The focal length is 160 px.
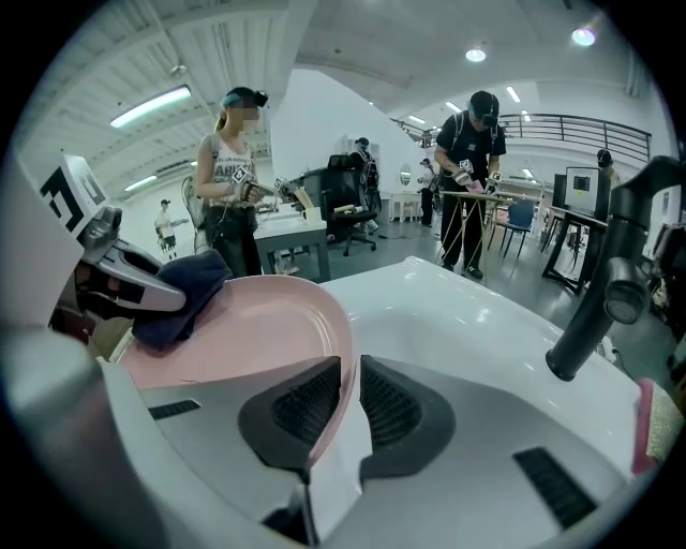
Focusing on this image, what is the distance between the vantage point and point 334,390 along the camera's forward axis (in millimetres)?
98

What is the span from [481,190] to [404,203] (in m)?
3.32

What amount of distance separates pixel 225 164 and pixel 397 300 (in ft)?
3.42

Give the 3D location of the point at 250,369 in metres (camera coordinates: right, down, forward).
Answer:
(-0.102, 0.096, 0.141)

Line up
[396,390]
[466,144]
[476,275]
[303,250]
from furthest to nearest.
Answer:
[303,250], [476,275], [466,144], [396,390]

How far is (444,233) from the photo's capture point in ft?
4.25

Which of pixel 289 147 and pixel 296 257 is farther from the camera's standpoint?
pixel 289 147

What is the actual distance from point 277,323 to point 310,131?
3323 millimetres

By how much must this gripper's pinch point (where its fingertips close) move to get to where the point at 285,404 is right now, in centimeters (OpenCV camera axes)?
(-2.1, 0.5, -4.7)

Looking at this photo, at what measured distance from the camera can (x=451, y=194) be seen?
89.2 centimetres

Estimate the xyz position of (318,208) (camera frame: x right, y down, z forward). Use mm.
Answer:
(-168, -401, 897)

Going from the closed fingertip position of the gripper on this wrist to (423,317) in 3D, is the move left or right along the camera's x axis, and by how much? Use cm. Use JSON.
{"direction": "right", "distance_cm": 10.5}

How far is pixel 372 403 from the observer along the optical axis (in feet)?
0.28

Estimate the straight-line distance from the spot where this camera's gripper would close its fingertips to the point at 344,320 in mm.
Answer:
36

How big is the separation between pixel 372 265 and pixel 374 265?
22 mm

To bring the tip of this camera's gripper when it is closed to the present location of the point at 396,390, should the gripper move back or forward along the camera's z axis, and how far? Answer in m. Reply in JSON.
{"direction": "back", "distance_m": 0.037}

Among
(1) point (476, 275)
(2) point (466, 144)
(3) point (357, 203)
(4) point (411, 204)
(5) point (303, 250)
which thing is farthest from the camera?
(4) point (411, 204)

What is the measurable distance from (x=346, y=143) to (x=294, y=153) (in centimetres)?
118.8

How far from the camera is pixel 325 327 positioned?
0.15 m

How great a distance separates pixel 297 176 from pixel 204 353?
2895 mm

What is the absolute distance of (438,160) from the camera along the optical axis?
1.00 meters

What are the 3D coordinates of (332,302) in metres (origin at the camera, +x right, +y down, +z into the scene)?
(-0.014, 0.025, 0.153)

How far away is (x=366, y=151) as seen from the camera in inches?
90.09

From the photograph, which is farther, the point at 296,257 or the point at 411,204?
the point at 411,204

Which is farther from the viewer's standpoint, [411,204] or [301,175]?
[411,204]

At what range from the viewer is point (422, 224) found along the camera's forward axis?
11.827 feet

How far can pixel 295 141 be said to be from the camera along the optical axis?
2123mm
